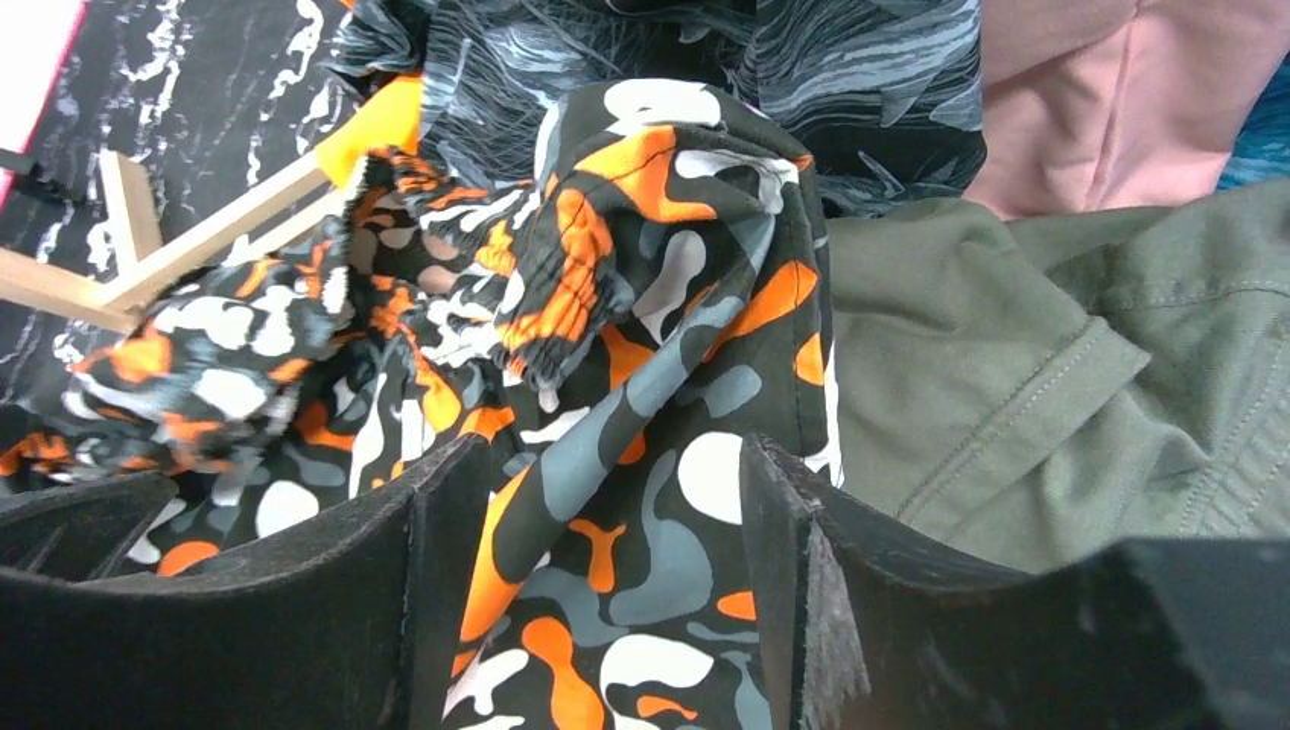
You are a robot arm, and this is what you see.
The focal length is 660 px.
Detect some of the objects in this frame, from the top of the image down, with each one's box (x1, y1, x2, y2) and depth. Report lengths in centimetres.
pink garment: [964, 0, 1290, 217], 22.6 cm
black patterned fabric: [330, 0, 984, 216], 18.3 cm
olive green pants: [831, 179, 1290, 570], 18.6 cm

